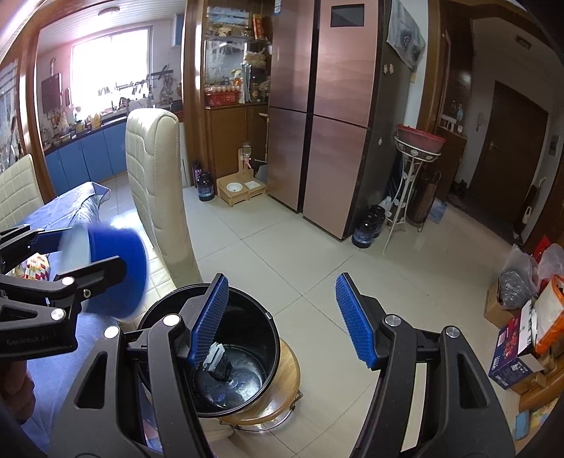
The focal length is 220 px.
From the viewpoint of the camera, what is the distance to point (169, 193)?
0.309 metres

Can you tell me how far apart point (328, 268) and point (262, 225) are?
59.8 centimetres

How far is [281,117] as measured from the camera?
56.12 inches

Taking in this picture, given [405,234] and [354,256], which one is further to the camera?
[405,234]

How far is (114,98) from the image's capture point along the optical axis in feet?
6.774

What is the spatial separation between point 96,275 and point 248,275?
1173 millimetres

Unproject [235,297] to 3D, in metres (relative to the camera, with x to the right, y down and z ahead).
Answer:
(-0.074, 0.116, 0.337)

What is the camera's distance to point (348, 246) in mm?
1458

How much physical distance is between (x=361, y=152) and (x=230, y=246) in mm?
999

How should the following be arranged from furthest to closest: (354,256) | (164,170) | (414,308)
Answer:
1. (354,256)
2. (414,308)
3. (164,170)

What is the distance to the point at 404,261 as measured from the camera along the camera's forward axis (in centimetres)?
134.5

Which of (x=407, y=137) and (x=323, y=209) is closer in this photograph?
(x=407, y=137)

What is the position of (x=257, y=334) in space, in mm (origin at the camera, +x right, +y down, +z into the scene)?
(-42, 193, 352)

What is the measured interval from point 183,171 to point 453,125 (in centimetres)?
320.5

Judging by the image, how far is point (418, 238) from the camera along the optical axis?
5.115 ft

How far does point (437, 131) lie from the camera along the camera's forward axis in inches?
73.37

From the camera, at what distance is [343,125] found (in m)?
1.096

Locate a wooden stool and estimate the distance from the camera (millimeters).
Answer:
(285, 380), 415 millimeters

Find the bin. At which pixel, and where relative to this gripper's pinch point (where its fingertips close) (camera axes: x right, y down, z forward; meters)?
(260,331), offset (-0.036, 0.140, 0.205)
